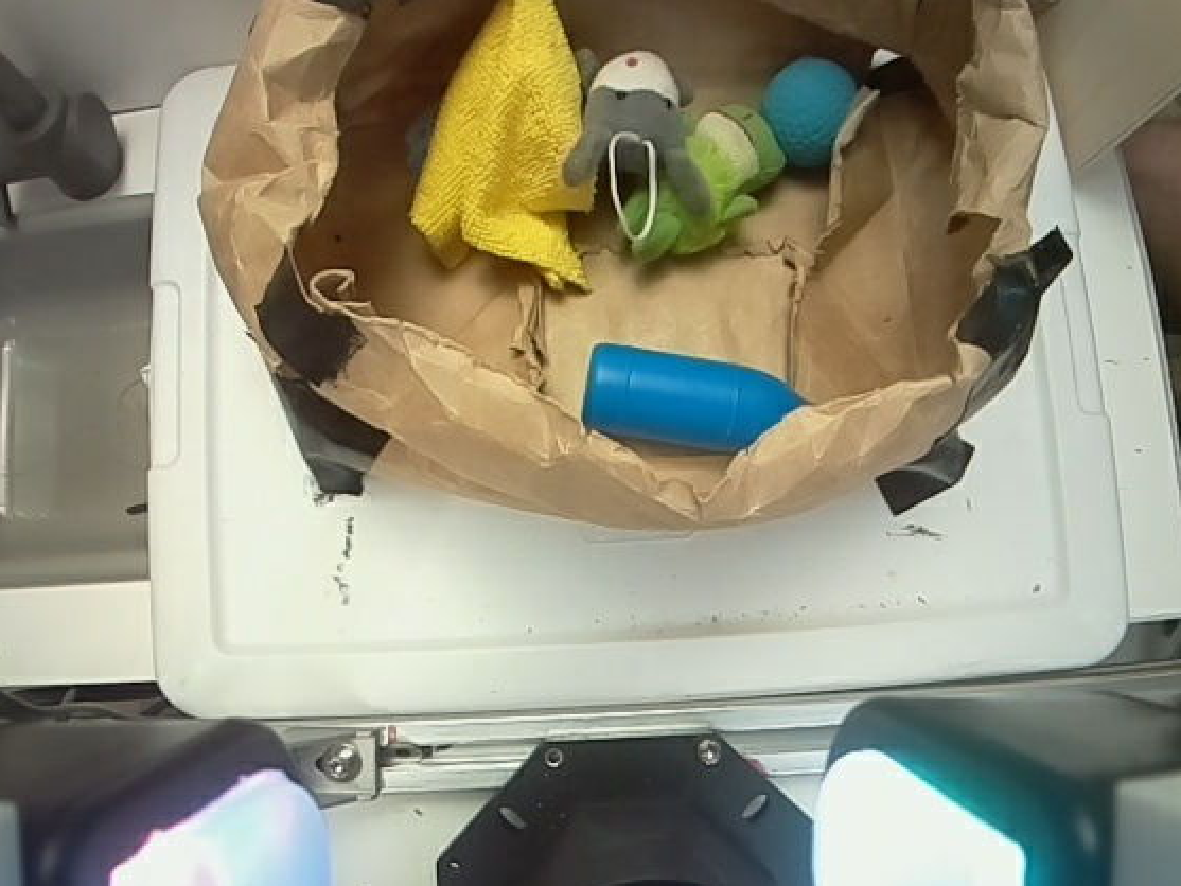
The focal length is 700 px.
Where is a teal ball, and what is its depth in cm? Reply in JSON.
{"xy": [808, 102], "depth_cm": 26.4}
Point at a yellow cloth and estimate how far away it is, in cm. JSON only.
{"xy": [492, 193], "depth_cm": 25.7}
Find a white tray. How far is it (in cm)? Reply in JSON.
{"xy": [397, 600], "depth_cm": 29.2}
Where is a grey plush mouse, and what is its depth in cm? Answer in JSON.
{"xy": [632, 94], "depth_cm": 24.4}
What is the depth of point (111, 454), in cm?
39.0
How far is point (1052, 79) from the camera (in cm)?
28.2
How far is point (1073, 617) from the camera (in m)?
0.279
